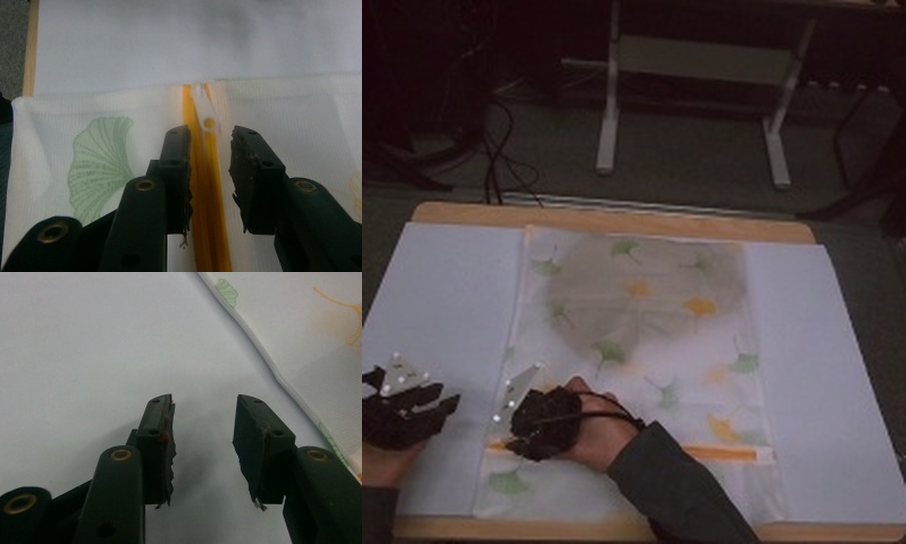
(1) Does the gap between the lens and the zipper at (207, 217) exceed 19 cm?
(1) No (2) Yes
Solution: 1
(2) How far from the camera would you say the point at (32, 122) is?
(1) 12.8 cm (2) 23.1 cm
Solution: 1
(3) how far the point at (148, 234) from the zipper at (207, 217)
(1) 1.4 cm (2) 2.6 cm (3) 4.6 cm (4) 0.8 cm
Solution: 3
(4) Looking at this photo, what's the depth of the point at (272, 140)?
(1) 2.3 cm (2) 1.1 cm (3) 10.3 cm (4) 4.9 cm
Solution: 3
